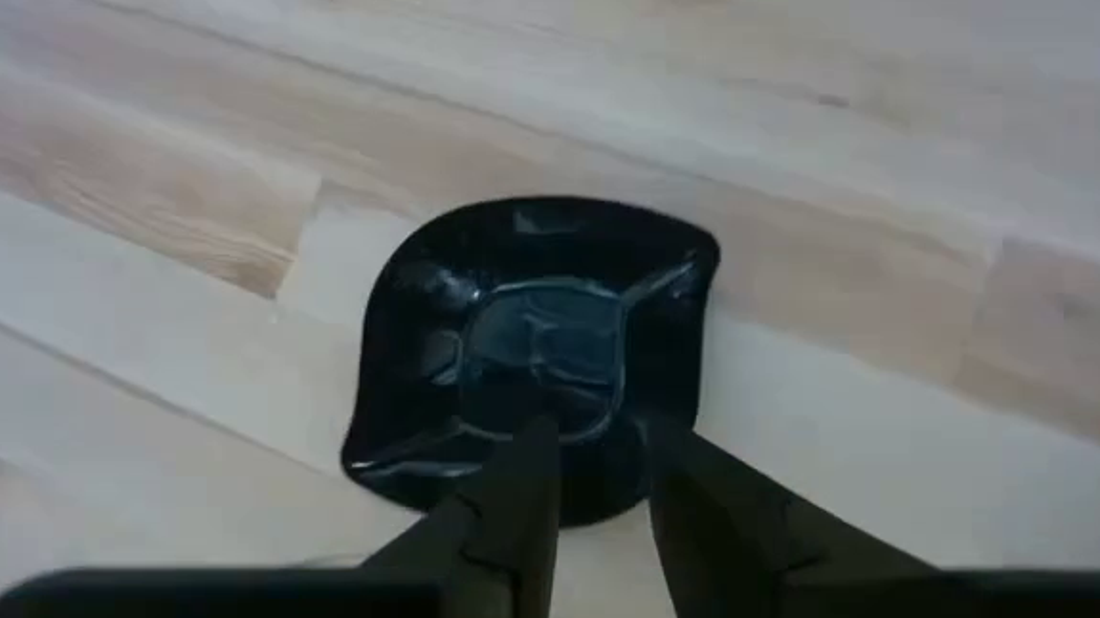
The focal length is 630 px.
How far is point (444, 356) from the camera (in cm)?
16.1
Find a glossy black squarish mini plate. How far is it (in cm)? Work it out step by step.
Position in the image: (536, 310)
Opposite edges: (364, 334), (699, 382)
Size in the image = √((699 - 364)² + (382 - 334)²) = 338 px
Actual size ≈ 8.8 cm
Distance = focal length × actual size / size in the image = 630 × 8.8 / 338 = 16.4 cm
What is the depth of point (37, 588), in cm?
3.6
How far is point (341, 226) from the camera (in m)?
0.200
